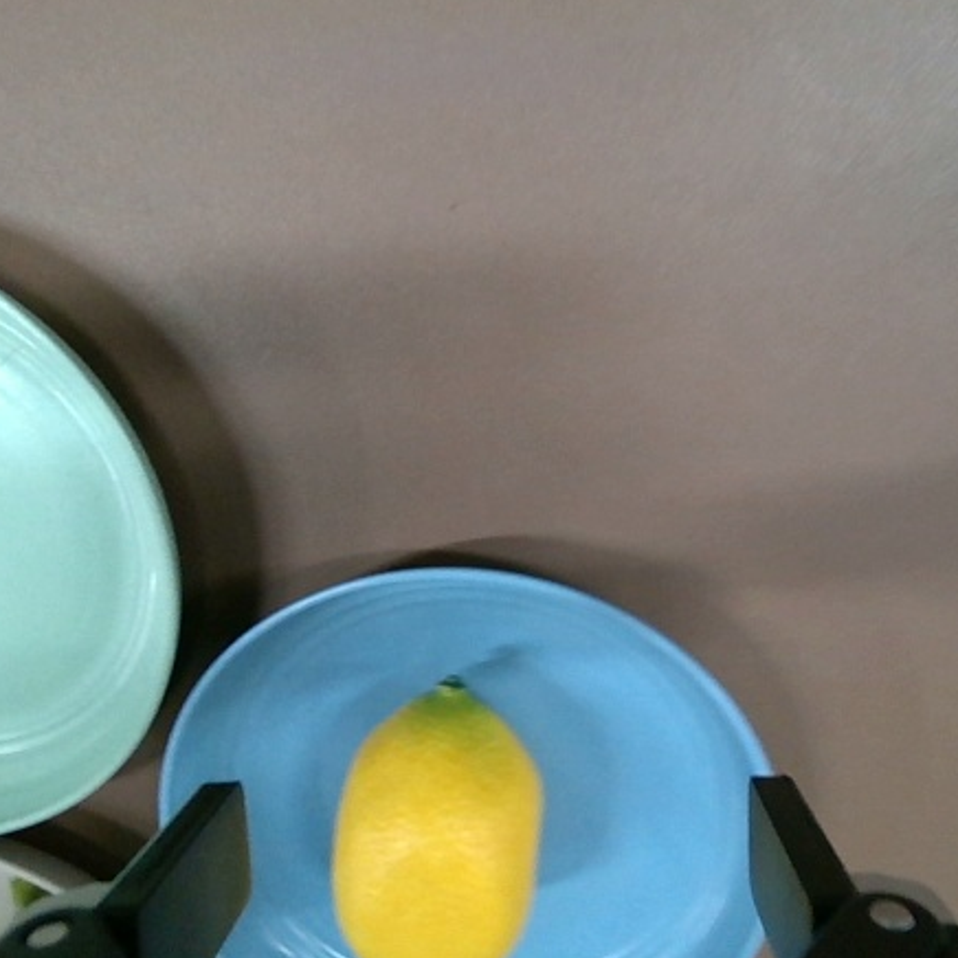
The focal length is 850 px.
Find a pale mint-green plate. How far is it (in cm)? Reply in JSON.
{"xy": [12, 548], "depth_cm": 26.8}
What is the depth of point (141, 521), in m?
0.250
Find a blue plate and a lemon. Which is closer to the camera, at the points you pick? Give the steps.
Blue plate: at (647, 752), depth ≈ 27.5 cm
Lemon: at (436, 840), depth ≈ 22.8 cm
Depths: 22.8 < 27.5
Closer to the camera: lemon
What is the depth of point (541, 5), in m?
0.220
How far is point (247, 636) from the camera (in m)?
0.248
